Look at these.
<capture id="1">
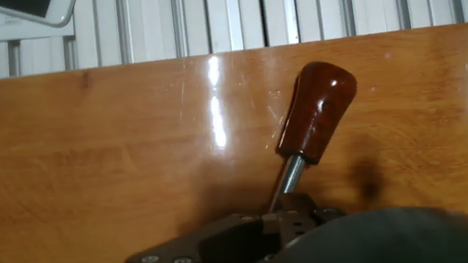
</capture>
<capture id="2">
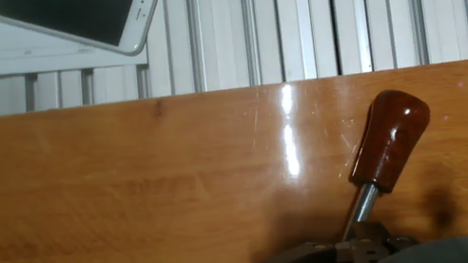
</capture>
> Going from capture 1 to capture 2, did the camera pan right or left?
Left
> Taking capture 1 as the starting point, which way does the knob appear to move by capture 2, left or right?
Right
